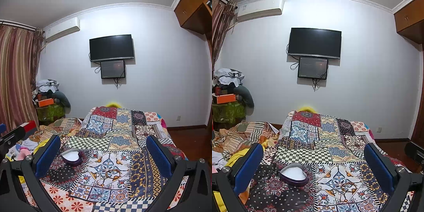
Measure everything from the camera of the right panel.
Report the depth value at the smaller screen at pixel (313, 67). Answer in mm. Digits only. 1574
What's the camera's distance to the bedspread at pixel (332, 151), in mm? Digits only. 579
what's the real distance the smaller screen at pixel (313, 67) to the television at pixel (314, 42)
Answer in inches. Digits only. 15
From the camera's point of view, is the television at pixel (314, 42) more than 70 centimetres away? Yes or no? Yes.
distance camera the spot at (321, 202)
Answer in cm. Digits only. 28
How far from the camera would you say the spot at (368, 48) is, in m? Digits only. 1.60
